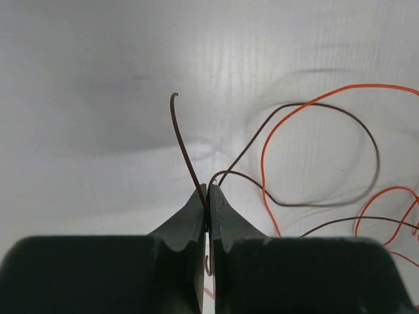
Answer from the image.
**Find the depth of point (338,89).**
0.176 m

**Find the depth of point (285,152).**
0.191 m

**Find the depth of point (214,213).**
0.097 m

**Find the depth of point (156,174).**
0.181 m

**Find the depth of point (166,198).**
0.191 m

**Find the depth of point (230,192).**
0.198 m

